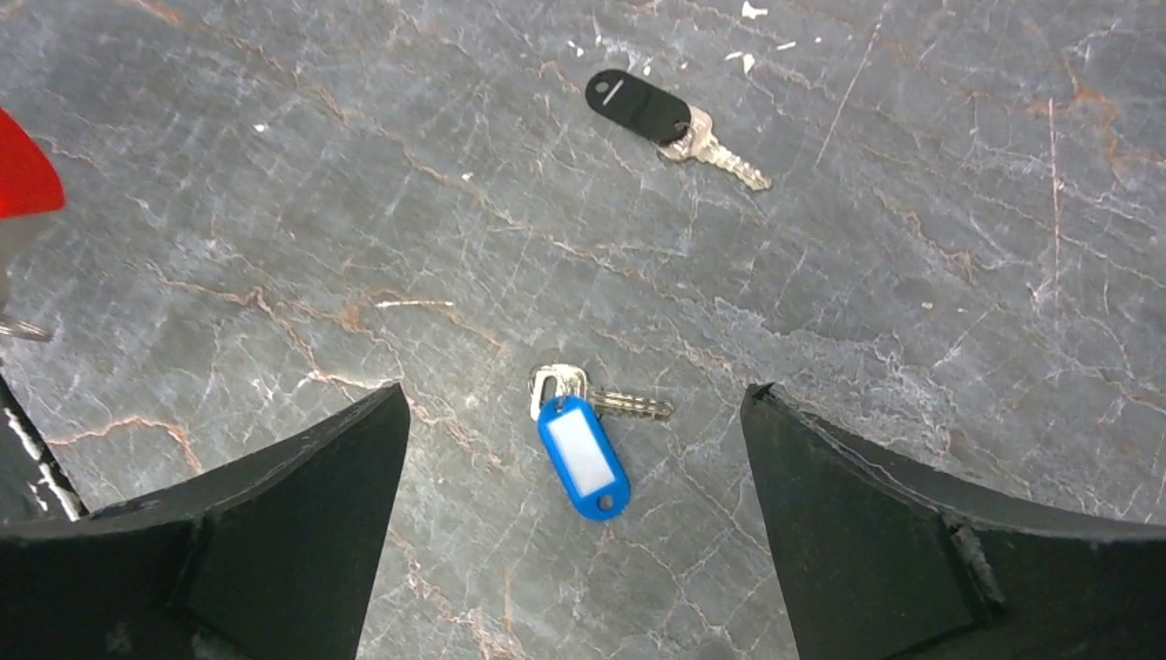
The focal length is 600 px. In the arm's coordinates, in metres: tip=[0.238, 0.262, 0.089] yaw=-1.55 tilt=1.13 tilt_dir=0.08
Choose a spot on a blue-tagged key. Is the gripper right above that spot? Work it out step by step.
Blue-tagged key: pixel (589, 468)
Where the gripper would land: (599, 424)
Offset right in the image: about -0.004 m
Offset up in the image: about -0.016 m
Image right, in the arm's axes = (cos(yaw), sin(yaw)) = (cos(-1.55), sin(-1.55)) = (0.021, -1.000)
Image up, in the arm's axes = (-sin(yaw), cos(yaw)) = (1.000, 0.021)
Move = offset right * image right + offset up * image up = -0.004 * (0.021, -1.000) + (-0.016) * (1.000, 0.021) = (-0.016, 0.004) m
Target = tip + move = (0.238, 0.262) + (-0.016, 0.004) = (0.222, 0.266) m
Distance to move = sqrt((-0.016)^2 + 0.004^2) = 0.016 m
Lined up (within 0.02 m)? 0.016 < 0.02, so yes
